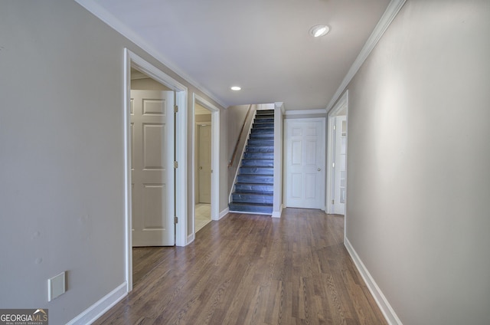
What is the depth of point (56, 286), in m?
1.272
